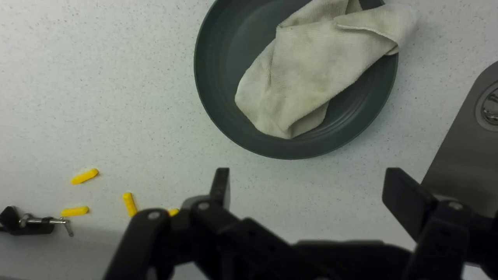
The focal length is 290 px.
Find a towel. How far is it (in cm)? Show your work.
Location: (311, 70)
Endpoints: (288, 17), (350, 85)
Span in the image = √((350 - 288)² + (85 - 17)²) = 92 px
Real span ≈ 11.5 cm
Depth = focal length · real span / span in the image = 290 · 11.5 / 92 = 36.2 cm
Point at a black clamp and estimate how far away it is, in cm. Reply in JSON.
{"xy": [35, 223], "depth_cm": 56.1}
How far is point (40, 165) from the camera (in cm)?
50.9
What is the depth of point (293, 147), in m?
0.42
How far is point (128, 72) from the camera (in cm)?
41.3
